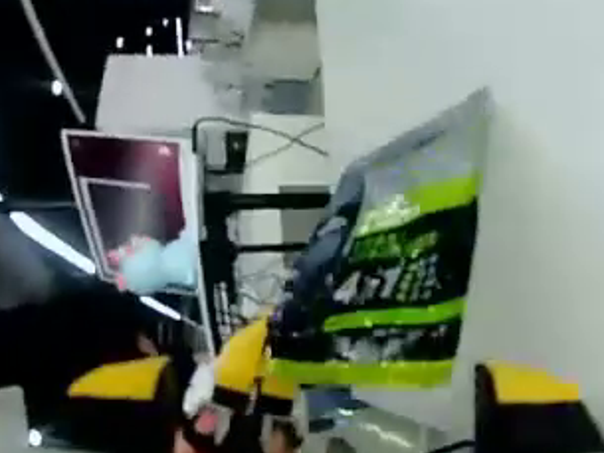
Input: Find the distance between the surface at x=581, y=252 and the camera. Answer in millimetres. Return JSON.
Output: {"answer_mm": 139}
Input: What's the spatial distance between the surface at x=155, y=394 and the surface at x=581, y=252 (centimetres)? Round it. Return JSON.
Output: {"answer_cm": 16}
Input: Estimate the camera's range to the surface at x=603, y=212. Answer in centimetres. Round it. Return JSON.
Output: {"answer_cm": 13}
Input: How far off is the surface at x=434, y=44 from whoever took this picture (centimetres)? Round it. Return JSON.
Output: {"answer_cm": 25}
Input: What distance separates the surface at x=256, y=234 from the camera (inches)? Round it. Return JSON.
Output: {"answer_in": 82}
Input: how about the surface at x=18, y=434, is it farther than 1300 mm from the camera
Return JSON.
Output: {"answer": true}
